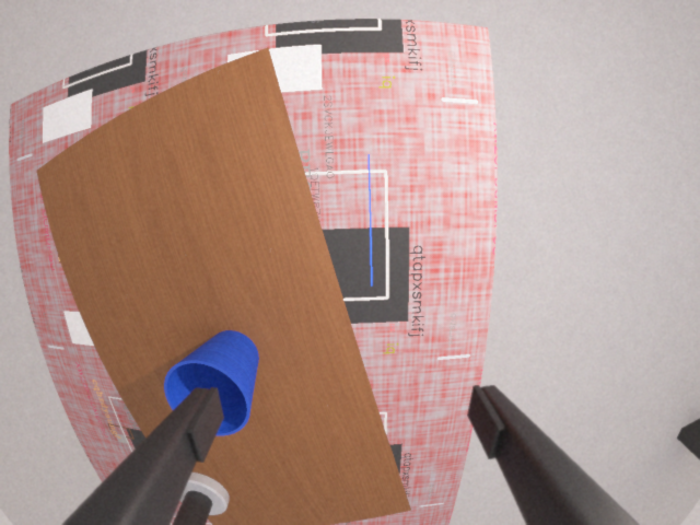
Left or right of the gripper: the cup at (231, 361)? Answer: My answer: left.
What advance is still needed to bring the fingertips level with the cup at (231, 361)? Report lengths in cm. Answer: Still 20 cm.
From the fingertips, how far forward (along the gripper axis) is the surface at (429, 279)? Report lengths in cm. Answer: Approximately 27 cm.
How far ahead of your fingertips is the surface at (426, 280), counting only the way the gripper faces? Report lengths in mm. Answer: 267 mm ahead.
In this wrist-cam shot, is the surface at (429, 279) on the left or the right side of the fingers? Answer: Right for the surface at (429, 279).
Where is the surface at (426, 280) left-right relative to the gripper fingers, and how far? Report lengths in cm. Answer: 9 cm to the right to line up with the surface at (426, 280).
